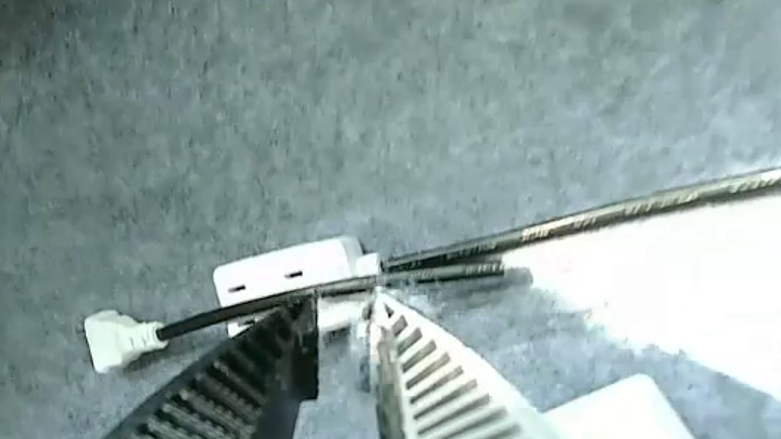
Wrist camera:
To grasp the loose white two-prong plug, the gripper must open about 21 millimetres.
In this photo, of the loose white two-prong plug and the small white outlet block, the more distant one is the loose white two-prong plug.
